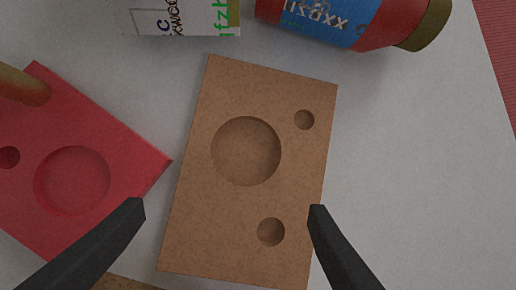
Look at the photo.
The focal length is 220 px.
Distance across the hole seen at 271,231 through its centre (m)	0.016 m
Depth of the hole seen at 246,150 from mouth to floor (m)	0.008 m
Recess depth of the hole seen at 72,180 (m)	0.004 m
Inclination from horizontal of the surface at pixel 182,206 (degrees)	0 deg
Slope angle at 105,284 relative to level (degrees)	90 deg
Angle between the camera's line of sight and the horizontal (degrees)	80 deg
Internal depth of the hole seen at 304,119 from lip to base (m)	0.006 m
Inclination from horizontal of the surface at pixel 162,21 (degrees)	59 deg
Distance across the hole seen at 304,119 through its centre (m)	0.013 m
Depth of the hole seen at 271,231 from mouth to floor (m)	0.006 m
